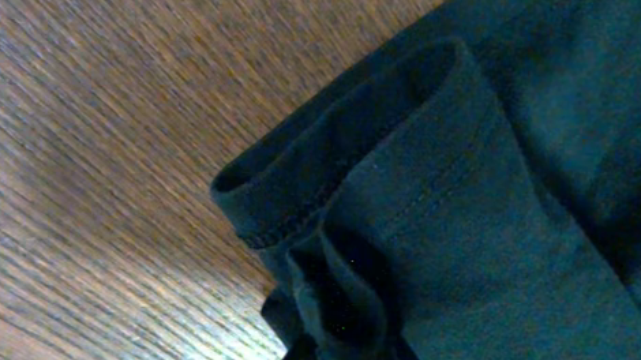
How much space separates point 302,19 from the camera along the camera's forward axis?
9.3 centimetres

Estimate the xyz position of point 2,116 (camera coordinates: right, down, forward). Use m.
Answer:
(-0.057, -0.011, 0.085)

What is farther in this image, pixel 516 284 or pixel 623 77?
pixel 623 77

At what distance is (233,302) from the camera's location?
0.331 feet

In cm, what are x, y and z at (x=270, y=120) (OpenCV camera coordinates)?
(-1.0, -1.2, 9.5)

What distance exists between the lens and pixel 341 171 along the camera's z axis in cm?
8.7

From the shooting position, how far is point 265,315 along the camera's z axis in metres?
0.10

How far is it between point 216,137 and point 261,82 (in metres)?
0.01

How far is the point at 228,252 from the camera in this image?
99mm

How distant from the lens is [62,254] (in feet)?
0.30

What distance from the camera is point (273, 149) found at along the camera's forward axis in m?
0.09

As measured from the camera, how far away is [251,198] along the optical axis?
0.277ft

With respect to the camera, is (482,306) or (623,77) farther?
(623,77)

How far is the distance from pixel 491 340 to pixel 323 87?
0.06 meters

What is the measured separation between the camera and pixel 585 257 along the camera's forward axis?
0.09 m

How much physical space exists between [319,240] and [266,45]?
41 millimetres

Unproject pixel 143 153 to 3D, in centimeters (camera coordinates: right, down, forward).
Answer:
(-3.5, -0.5, 9.1)

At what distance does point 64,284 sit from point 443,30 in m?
0.10

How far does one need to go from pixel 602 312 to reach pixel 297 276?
0.232 ft
